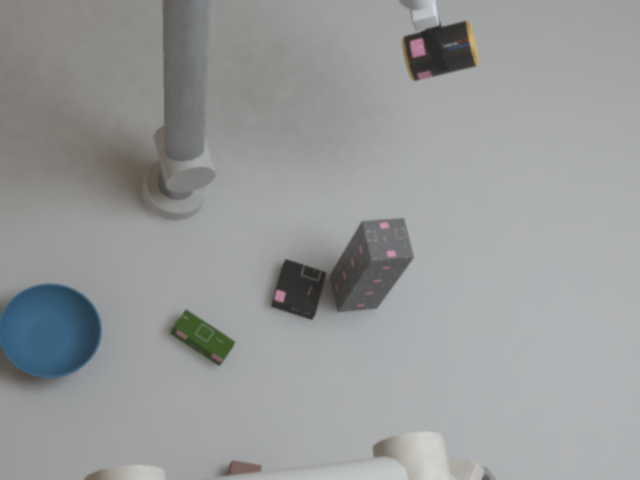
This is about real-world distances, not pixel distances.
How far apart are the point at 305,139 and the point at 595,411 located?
716mm

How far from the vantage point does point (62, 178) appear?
2035mm

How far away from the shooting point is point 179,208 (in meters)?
2.024

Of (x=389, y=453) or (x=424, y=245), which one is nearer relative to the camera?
(x=389, y=453)

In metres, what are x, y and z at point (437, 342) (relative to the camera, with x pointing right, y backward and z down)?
(0.205, -2.070, 0.179)

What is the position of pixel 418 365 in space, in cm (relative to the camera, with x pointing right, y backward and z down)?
(17.0, -204.1, 21.6)

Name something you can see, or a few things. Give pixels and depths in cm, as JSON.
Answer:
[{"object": "box", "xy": [298, 289], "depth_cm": 202.0}]

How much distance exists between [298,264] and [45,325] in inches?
17.23

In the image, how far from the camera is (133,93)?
7.042ft

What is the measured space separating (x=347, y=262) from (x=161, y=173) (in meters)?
0.347

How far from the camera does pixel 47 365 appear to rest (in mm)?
1875

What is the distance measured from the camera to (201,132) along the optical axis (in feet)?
6.093

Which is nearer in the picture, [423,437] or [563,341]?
[423,437]

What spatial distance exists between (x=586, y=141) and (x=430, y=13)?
2.433ft

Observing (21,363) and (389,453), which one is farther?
(21,363)

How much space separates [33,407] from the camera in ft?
6.053

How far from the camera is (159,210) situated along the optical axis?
2.027 metres

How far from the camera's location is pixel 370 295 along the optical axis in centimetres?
200.6
